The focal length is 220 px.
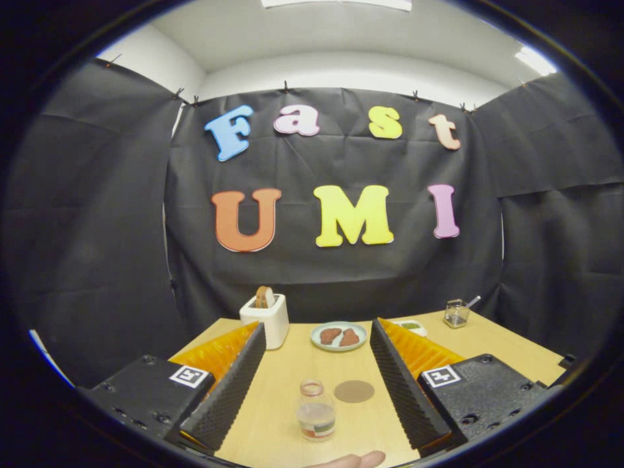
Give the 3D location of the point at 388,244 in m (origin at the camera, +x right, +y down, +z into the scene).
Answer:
(0.330, 0.049, 0.900)

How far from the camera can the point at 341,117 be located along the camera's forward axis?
94.1 centimetres

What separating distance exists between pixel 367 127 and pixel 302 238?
0.705 m

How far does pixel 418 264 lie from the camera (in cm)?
88.7

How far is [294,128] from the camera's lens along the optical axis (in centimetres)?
94.4

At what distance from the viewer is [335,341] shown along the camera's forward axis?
597 mm

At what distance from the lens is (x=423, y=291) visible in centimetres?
88.7

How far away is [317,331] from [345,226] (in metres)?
0.499

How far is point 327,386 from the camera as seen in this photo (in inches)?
15.49

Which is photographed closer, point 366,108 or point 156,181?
point 156,181

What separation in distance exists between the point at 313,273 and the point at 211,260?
465mm

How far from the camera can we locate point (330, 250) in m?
0.898

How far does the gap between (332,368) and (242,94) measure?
1.473m

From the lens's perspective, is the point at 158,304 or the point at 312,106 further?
the point at 312,106

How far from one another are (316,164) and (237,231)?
1.607 ft

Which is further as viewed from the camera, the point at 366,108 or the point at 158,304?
the point at 366,108

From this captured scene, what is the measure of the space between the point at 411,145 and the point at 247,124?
835 millimetres

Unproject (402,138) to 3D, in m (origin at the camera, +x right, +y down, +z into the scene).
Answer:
(0.457, -0.568, 0.941)

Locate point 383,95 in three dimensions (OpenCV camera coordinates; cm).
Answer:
(39.7, -91.8, 94.5)

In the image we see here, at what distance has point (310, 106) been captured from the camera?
951 millimetres

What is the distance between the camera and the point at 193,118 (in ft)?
3.017
